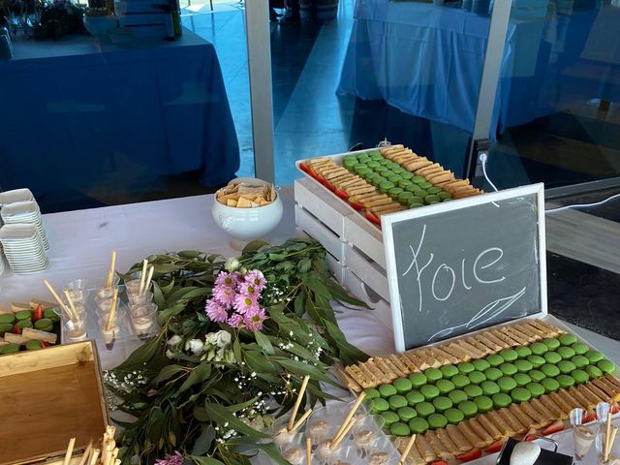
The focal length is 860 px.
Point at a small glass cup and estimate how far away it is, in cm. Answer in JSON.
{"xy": [582, 433], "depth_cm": 121.7}
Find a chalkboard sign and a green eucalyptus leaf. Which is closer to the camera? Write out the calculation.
Chalkboard sign: at (465, 263), depth: about 145.5 cm
Green eucalyptus leaf: at (231, 419), depth: about 119.2 cm
Compare the depths: 119.2 < 145.5
Answer: green eucalyptus leaf
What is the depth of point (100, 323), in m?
1.46
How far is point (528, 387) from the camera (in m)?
1.35
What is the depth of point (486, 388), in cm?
133.2
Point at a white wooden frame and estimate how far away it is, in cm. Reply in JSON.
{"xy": [447, 208], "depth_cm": 142.5}
